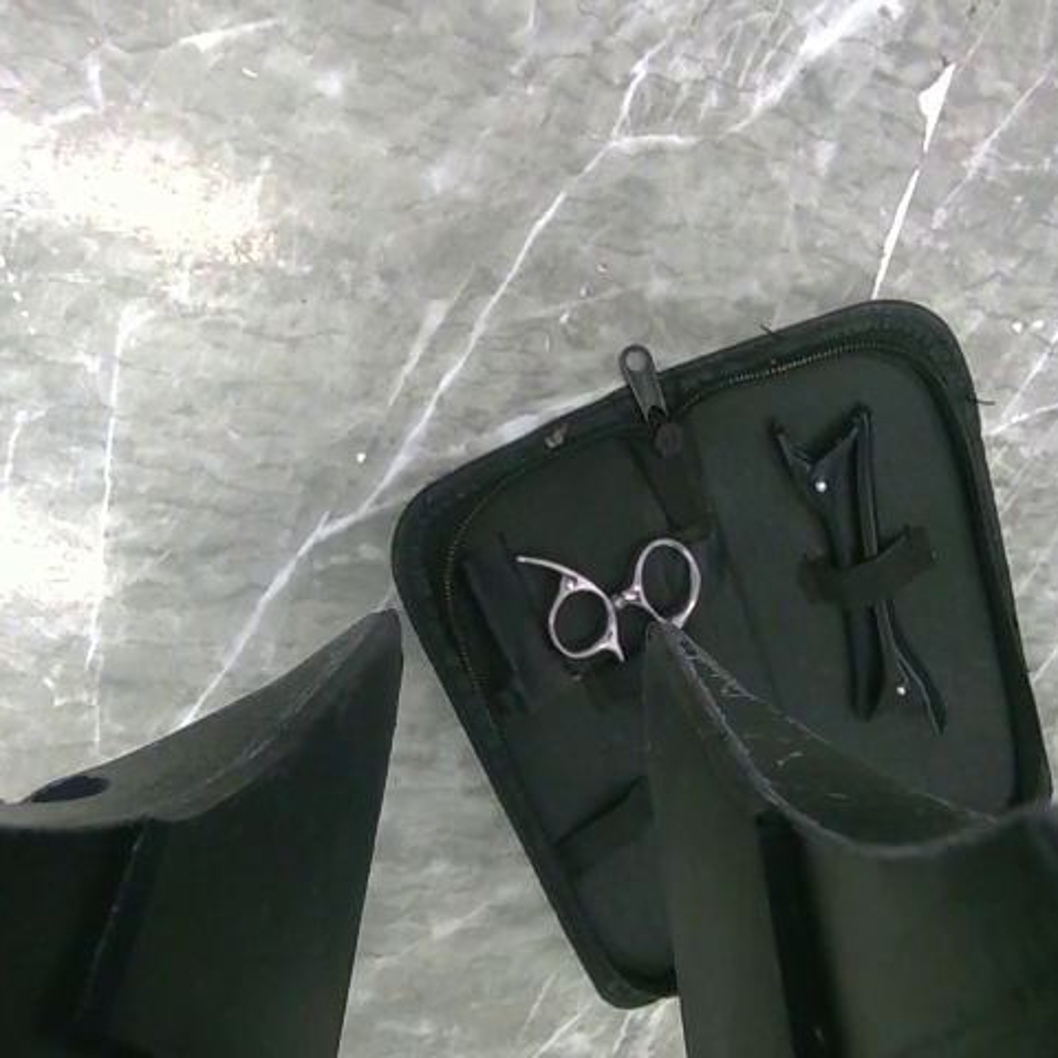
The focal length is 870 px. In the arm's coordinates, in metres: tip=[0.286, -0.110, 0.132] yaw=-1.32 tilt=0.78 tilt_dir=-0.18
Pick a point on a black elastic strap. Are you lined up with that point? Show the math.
Black elastic strap: at (860, 585)
Going straight down, the gripper lands at: (391, 527)
Offset right in the picture ≈ 0.158 m
Offset up in the picture ≈ -0.026 m
Picture right, in the arm's axes = (cos(yaw), sin(yaw)) = (cos(-1.32), sin(-1.32)) = (0.248, -0.969)
Picture up, in the arm's axes = (-sin(yaw), cos(yaw)) = (0.969, 0.248)
Move = offset right × picture right + offset up × picture up = 0.158 × (0.248, -0.969) + (-0.026) × (0.969, 0.248) = (0.014, -0.160) m
Target = tip + move = (0.286, -0.110) + (0.014, -0.160) = (0.300, -0.270) m
Distance to move = √(0.014² + (-0.160)²) = 0.161 m
Lined up (within 0.02 m)? 0.161 ≥ 0.02, so no
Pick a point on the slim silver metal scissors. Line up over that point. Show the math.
Slim silver metal scissors: at (571, 583)
Going straight down, the gripper lands at: (391, 527)
Offset right in the picture ≈ 0.056 m
Offset up in the picture ≈ -0.020 m
Picture right, in the arm's axes = (cos(yaw), sin(yaw)) = (cos(-1.32), sin(-1.32)) = (0.248, -0.969)
Picture up, in the arm's axes = (-sin(yaw), cos(yaw)) = (0.969, 0.248)
Move = offset right × picture right + offset up × picture up = 0.056 × (0.248, -0.969) + (-0.020) × (0.969, 0.248) = (-0.005, -0.059) m
Target = tip + move = (0.286, -0.110) + (-0.005, -0.059) = (0.281, -0.169) m
Distance to move = √((-0.005)² + (-0.059)²) = 0.059 m
Lined up before moving (within 0.02 m)? 0.059 ≥ 0.02, so no
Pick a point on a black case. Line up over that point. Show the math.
Black case: at (600, 483)
Going straight down, the gripper lands at: (391, 527)
Offset right in the picture ≈ 0.067 m
Offset up in the picture ≈ 0.011 m
Picture right, in the arm's axes = (cos(yaw), sin(yaw)) = (cos(-1.32), sin(-1.32)) = (0.248, -0.969)
Picture up, in the arm's axes = (-sin(yaw), cos(yaw)) = (0.969, 0.248)
Move = offset right × picture right + offset up × picture up = 0.067 × (0.248, -0.969) + 0.011 × (0.969, 0.248) = (0.027, -0.062) m
Target = tip + move = (0.286, -0.110) + (0.027, -0.062) = (0.313, -0.172) m
Distance to move = √(0.027² + (-0.062)²) = 0.068 m
Lined up before moving (within 0.02 m)? 0.068 ≥ 0.02, so no
